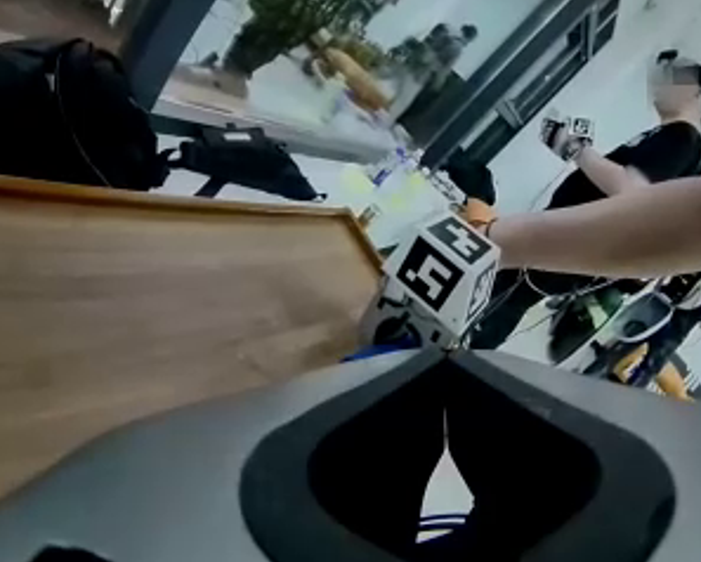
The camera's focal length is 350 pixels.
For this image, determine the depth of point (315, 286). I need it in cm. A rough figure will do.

45

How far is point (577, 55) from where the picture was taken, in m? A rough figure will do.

1.76

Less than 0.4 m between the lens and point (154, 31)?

no

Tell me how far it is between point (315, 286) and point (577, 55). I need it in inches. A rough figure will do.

100

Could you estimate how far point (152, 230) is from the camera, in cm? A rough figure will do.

34

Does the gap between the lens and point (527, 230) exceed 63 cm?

no

